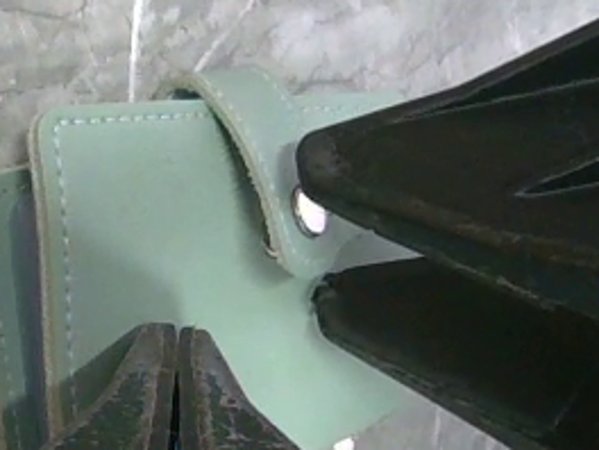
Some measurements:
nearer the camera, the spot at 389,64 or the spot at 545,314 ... spot at 545,314
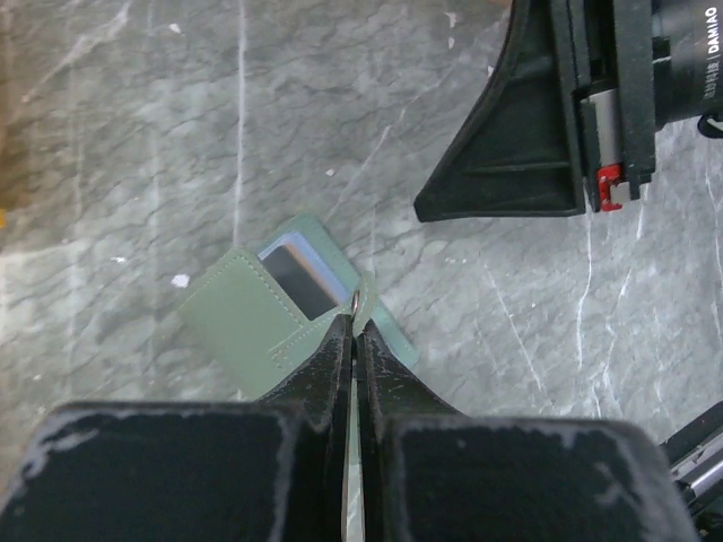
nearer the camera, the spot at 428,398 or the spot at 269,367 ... spot at 428,398
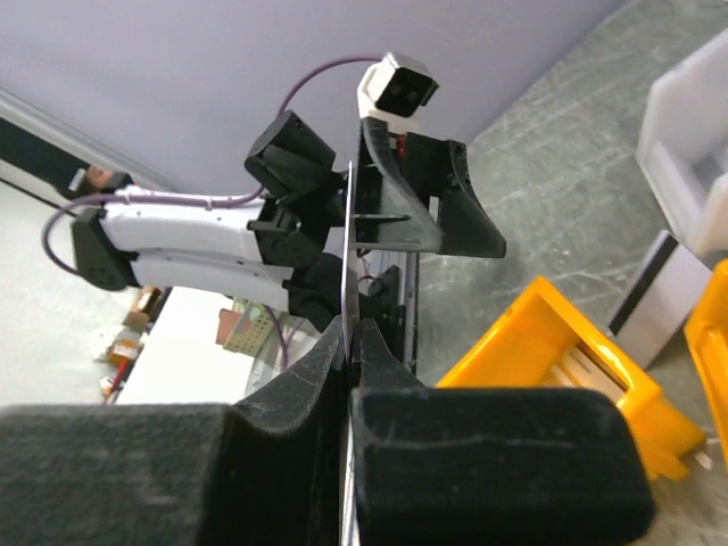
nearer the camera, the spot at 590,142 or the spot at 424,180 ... spot at 424,180
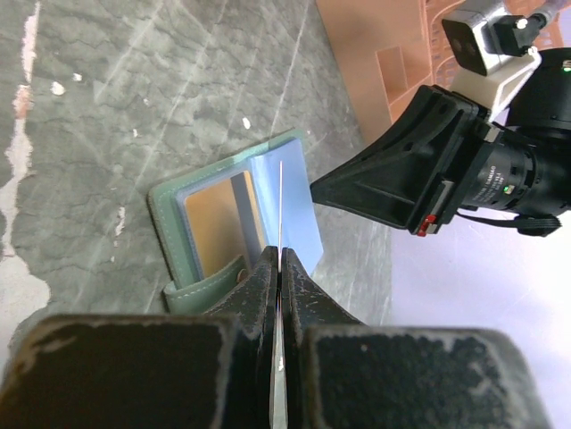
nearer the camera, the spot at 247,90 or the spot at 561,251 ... spot at 247,90
